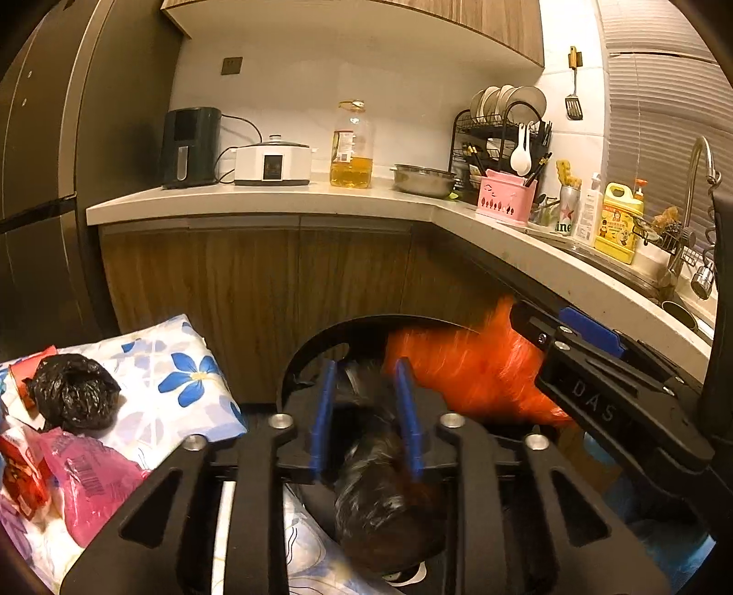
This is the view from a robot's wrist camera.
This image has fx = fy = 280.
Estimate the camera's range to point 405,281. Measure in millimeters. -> 810 mm
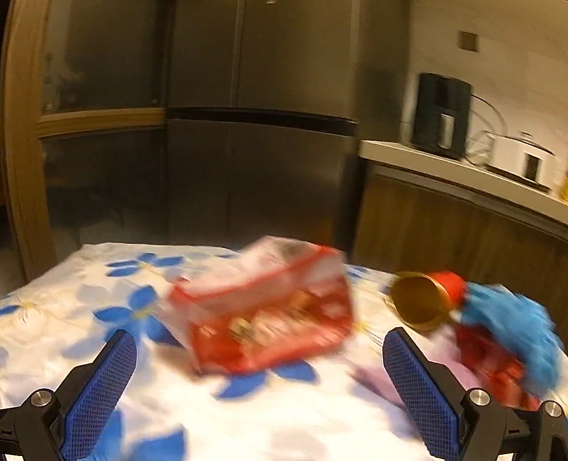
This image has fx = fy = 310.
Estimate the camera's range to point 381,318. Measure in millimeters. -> 316 mm
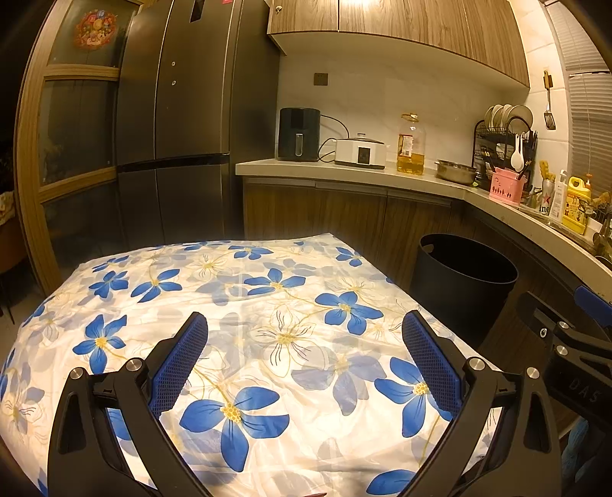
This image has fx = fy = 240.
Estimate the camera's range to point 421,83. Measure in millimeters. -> 1083 mm
